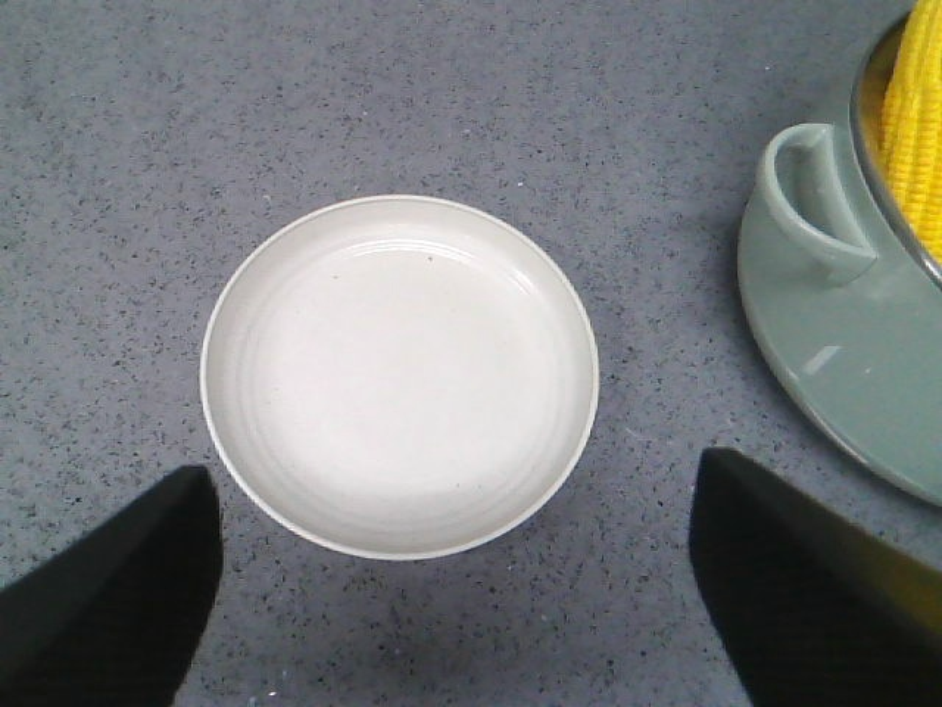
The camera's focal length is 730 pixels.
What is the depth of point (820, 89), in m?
0.510
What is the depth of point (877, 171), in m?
0.302
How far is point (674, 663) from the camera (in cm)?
32.8
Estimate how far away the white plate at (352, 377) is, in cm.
34.8
